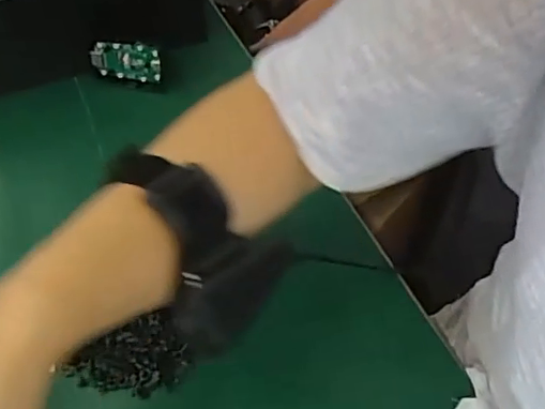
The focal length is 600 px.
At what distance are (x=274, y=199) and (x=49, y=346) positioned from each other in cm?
13.9

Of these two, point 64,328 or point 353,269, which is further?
point 353,269

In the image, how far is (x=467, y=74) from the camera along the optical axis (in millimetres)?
243

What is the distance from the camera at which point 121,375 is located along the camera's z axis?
0.353 m

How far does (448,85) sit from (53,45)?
0.374 metres

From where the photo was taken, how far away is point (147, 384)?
350 millimetres

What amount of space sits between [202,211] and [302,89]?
76 mm

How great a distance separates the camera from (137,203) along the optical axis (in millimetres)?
272

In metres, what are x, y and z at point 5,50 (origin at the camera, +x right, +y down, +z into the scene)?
(-0.220, -0.127, 0.491)

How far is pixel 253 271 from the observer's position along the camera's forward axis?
29.1 cm

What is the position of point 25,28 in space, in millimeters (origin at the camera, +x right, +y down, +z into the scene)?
(-202, -143, 485)

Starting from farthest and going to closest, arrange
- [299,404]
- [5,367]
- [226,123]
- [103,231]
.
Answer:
[299,404]
[226,123]
[103,231]
[5,367]

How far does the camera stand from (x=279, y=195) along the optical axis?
32.3 centimetres

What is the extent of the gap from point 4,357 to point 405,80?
19.6 centimetres

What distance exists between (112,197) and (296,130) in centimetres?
9.7

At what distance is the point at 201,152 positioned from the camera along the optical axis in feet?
1.021

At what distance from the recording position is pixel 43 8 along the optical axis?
1.574ft

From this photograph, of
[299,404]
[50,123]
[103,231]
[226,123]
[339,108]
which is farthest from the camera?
[50,123]

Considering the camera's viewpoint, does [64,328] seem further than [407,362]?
No

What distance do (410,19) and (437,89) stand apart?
3.1 centimetres

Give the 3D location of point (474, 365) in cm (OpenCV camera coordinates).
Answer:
(12.0, 9.6, 35.6)

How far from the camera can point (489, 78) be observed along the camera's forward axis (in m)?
0.243
